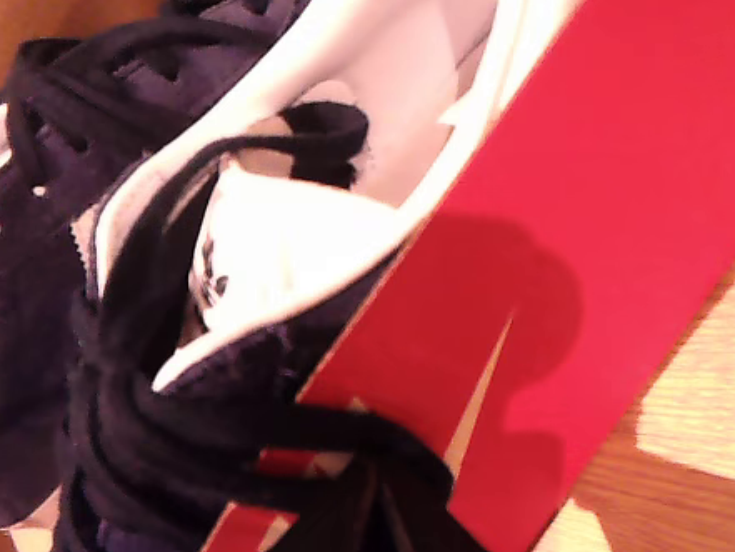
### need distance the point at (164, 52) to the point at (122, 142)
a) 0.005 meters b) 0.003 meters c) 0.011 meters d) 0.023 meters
d)

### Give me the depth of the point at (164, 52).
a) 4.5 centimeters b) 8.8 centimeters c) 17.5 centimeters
c)

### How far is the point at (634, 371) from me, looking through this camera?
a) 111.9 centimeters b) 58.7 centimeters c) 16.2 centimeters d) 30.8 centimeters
c)

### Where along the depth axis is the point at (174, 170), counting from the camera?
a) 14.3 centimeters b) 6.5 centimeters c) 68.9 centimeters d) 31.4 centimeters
a)

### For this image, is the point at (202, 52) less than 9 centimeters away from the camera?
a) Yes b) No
b)

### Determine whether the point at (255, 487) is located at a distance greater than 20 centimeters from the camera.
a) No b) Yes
a)

